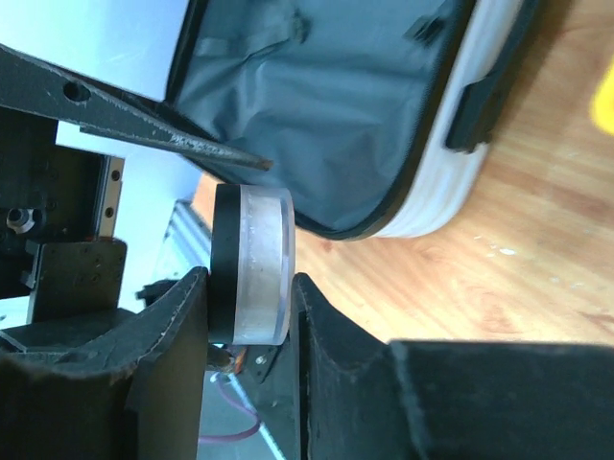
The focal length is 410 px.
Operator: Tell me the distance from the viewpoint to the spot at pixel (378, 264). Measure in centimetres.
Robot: ~42.6 centimetres.
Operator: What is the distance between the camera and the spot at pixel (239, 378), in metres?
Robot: ~0.575 metres.
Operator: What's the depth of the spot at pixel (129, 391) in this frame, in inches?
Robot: ~2.5 inches.
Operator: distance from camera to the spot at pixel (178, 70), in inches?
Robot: ~21.2 inches.
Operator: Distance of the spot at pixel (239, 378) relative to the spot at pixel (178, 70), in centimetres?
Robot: ~43.4 centimetres.
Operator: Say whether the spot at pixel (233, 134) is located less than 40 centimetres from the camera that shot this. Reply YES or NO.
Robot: NO.
